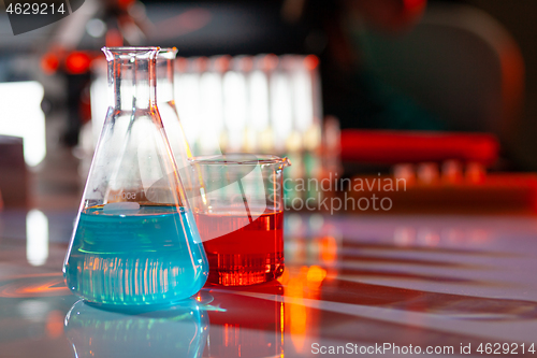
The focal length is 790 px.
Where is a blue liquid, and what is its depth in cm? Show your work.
Pixel: (135, 257)
Endpoints: (67, 259), (205, 257)
Apparent size = sqrt((205 - 67)**2 + (259 - 257)**2) = 138 px
True size ~ 7.6 cm
Depth = focal length * true size / apparent size = 790 * 7.6 / 138 = 43.5 cm
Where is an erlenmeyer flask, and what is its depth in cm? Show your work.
Pixel: (134, 202)
Endpoints: (130, 47), (136, 303)
Apparent size = sqrt((136 - 130)**2 + (303 - 47)**2) = 256 px
True size ~ 14.5 cm
Depth = focal length * true size / apparent size = 790 * 14.5 / 256 = 44.7 cm
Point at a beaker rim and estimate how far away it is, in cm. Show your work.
Pixel: (240, 159)
Endpoints: (189, 159), (288, 159)
Apparent size = 288 - 189 = 99 px
True size ~ 6.2 cm
Depth = focal length * true size / apparent size = 790 * 6.2 / 99 = 49.5 cm
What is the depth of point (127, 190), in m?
0.459
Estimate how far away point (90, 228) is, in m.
0.445
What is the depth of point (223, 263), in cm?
48.3
